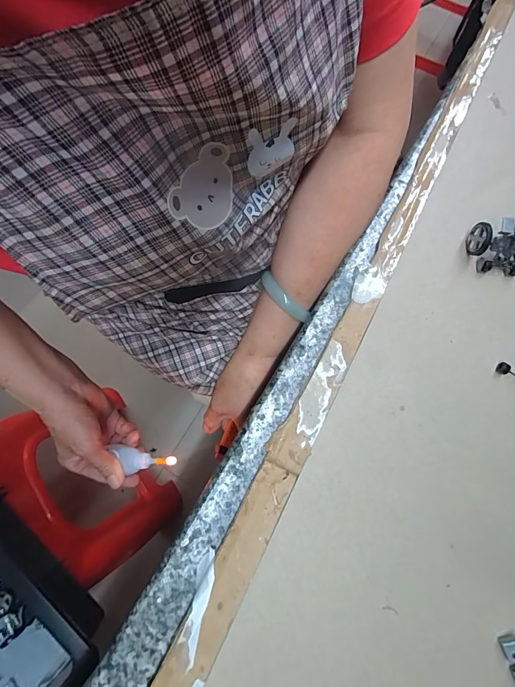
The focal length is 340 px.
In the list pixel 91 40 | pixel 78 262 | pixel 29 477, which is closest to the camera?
pixel 91 40

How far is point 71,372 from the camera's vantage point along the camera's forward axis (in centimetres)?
37.5

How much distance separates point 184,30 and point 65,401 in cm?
34.1

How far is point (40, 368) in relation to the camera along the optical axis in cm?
35.2

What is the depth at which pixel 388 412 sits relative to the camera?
0.868 feet

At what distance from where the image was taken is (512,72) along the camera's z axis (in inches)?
12.66

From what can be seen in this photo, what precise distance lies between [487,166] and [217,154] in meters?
0.280

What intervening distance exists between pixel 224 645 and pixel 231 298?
0.832 ft

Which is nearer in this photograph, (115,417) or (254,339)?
(254,339)

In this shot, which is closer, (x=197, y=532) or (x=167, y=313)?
(x=197, y=532)

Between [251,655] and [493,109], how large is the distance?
1.654ft

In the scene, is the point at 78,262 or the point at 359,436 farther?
the point at 359,436

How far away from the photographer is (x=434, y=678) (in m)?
0.236

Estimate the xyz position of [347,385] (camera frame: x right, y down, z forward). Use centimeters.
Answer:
(7.1, 3.1, 26.9)

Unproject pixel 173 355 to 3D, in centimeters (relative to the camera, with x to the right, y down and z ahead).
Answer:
(-8.6, 1.0, 35.7)

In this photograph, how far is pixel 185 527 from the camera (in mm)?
258

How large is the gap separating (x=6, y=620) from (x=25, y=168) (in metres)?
0.542

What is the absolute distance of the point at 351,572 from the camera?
24.7 centimetres

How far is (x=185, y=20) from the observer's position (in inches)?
4.67

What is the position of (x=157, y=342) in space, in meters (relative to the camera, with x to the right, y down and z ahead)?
(-0.103, -0.004, 0.355)

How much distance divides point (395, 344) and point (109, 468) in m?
0.323

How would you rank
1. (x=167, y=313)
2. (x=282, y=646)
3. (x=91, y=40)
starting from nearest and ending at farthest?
(x=91, y=40) < (x=282, y=646) < (x=167, y=313)

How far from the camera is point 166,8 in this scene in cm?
11.4
